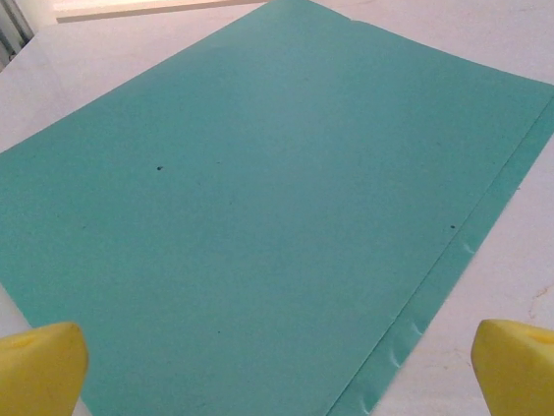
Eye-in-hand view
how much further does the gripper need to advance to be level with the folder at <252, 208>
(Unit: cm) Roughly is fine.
12 cm
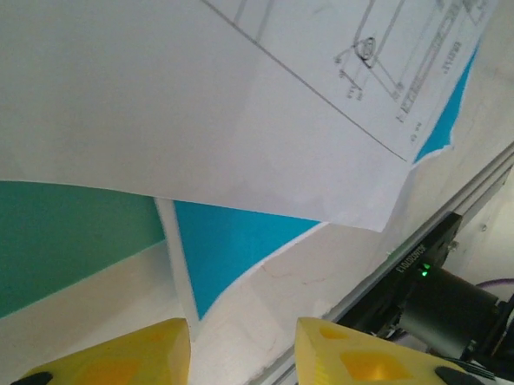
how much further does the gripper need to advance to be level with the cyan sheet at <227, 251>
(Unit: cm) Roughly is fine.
3 cm
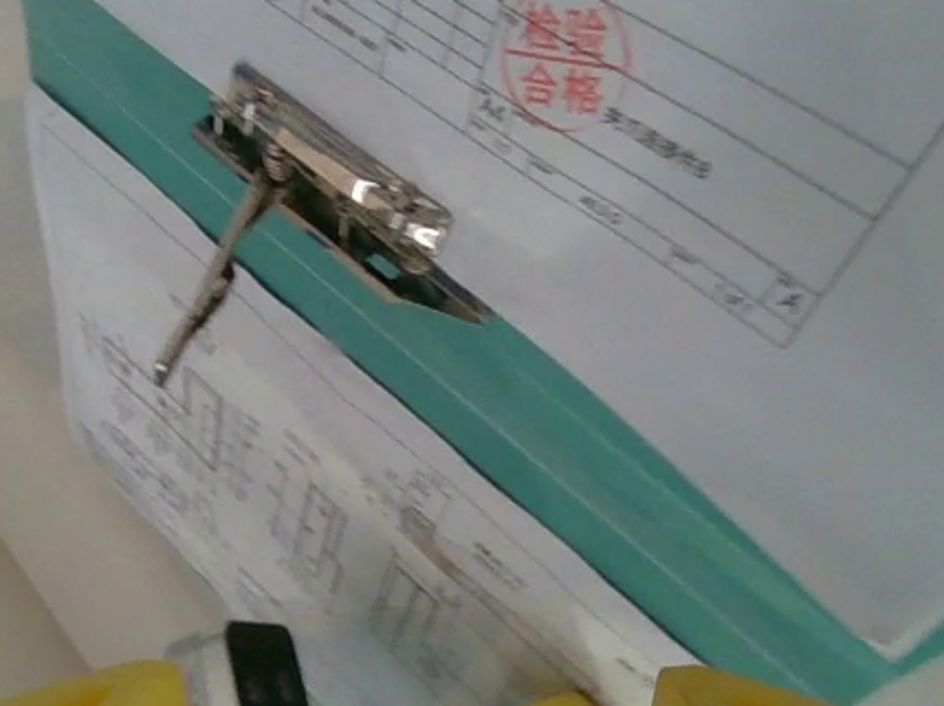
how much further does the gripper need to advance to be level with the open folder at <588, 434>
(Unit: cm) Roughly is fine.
10 cm
